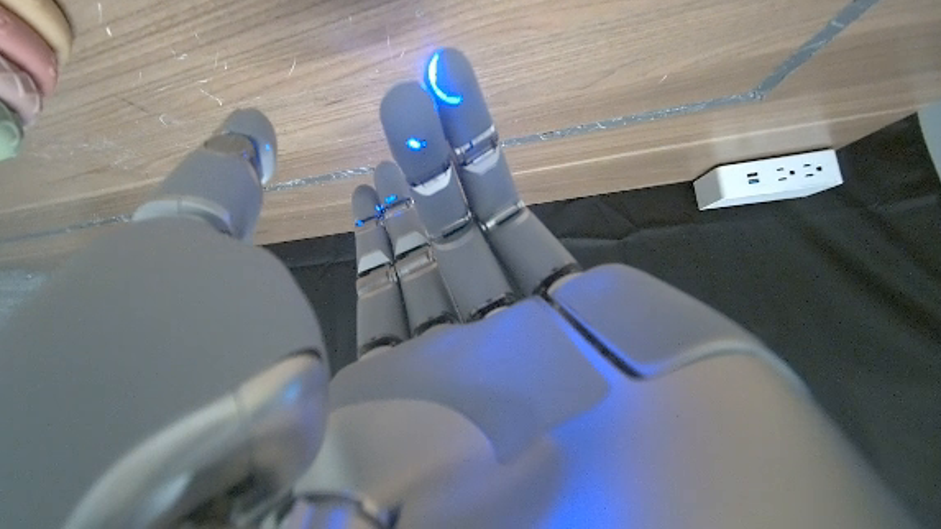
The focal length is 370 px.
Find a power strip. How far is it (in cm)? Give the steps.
Position in the image: (789, 176)
Endpoints: (764, 160), (770, 201)
Size in pixels = √((770 − 764)² + (201 − 160)²) = 41 px
Real size ≈ 5.2 cm
Distance = focal length × real size / size in pixels = 370 × 5.2 / 41 = 46.9 cm
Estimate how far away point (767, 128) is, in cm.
39.8
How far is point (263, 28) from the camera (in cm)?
20.7
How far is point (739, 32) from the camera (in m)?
0.24
